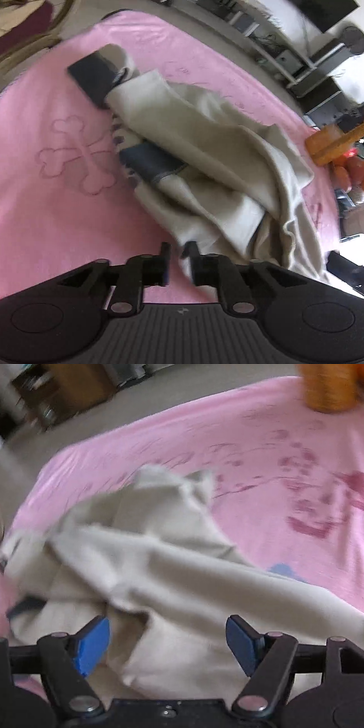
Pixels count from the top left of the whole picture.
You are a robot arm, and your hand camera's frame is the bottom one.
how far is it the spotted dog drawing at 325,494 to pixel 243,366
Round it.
1.70 meters
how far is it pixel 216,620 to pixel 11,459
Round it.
2.83 meters
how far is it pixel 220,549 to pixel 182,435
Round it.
0.23 meters
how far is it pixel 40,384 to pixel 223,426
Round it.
2.28 meters
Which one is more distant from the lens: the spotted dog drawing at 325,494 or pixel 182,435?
Pixel 182,435
